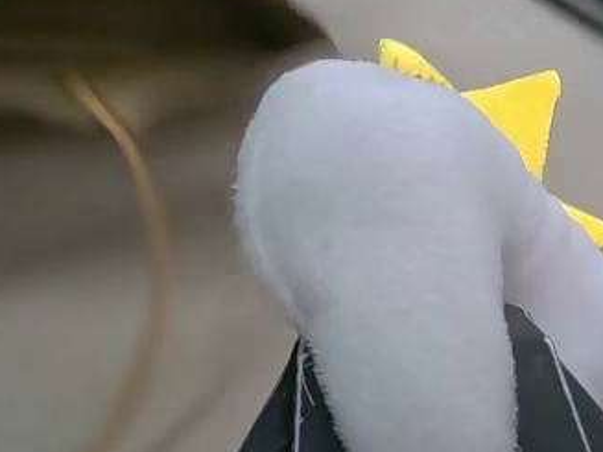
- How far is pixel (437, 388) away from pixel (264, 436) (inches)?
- 0.7 inches
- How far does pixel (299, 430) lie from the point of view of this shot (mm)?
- 65 millimeters
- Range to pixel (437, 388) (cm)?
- 6.2 centimeters
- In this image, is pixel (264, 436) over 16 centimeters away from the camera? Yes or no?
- no
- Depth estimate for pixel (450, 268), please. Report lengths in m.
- 0.067 meters
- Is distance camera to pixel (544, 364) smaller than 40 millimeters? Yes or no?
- no
